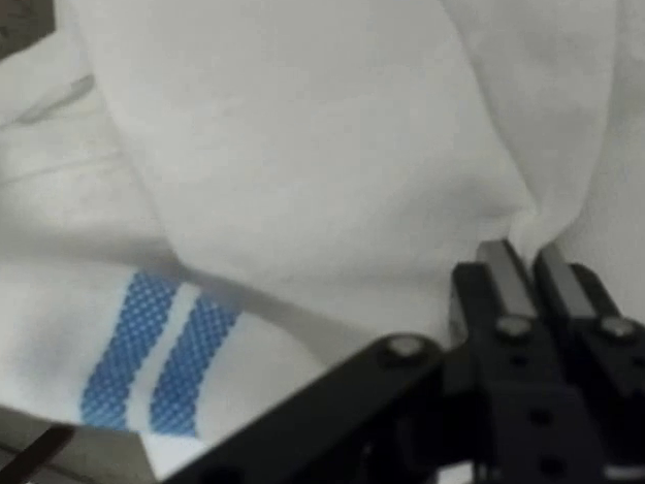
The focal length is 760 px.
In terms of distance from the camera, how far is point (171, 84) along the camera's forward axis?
17.0 cm

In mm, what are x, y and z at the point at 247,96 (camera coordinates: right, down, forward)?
(-17, -33, 169)

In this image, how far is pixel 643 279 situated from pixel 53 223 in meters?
0.138

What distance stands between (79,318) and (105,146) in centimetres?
4.0

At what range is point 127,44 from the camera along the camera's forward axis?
170 millimetres

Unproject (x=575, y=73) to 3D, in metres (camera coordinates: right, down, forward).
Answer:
(0.055, -0.037, 0.161)

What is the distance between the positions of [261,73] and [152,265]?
51 millimetres

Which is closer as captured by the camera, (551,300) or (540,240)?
(551,300)

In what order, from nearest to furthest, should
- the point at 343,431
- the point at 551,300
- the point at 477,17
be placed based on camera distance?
1. the point at 343,431
2. the point at 551,300
3. the point at 477,17

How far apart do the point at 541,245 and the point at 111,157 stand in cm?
10.1

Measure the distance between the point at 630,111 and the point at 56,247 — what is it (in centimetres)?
13.4

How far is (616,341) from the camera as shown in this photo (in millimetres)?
124

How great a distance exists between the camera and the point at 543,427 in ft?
0.314

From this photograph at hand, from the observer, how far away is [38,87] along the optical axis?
0.182 m

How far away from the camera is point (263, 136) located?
6.71 inches

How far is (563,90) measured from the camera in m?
0.162

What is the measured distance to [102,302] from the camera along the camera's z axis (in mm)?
173

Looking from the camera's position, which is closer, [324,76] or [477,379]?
[477,379]

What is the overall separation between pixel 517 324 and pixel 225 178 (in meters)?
0.077

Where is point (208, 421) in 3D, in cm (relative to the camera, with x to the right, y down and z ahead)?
(-2.5, 4.0, 17.2)

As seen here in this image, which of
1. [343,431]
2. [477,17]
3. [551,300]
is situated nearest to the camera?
[343,431]

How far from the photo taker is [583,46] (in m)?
0.159

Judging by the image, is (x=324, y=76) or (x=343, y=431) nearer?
(x=343, y=431)
